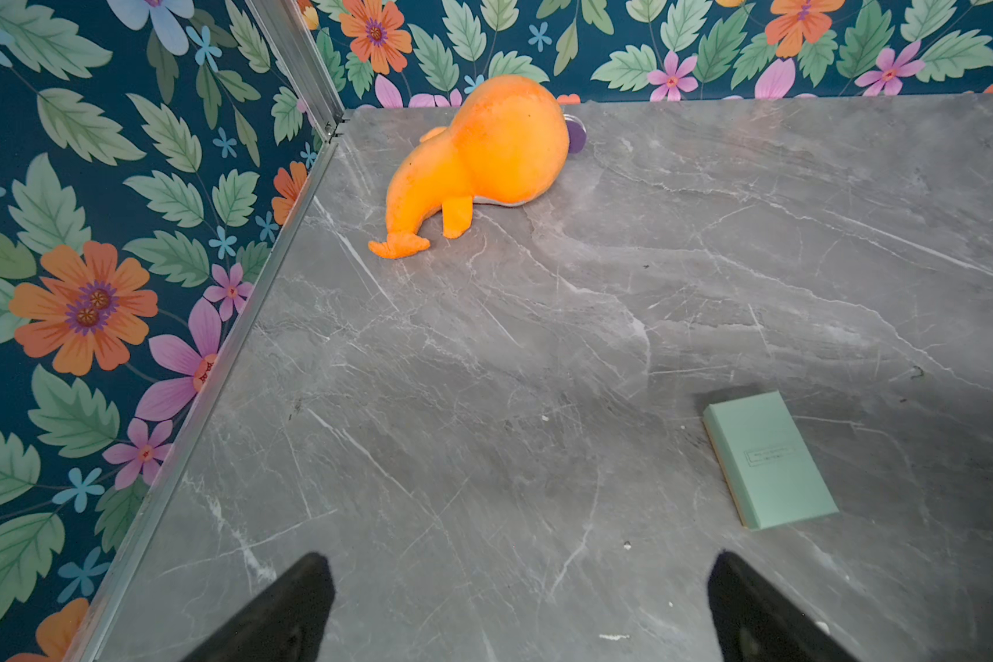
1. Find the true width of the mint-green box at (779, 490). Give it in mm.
56 millimeters
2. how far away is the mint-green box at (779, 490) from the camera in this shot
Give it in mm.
255 millimeters
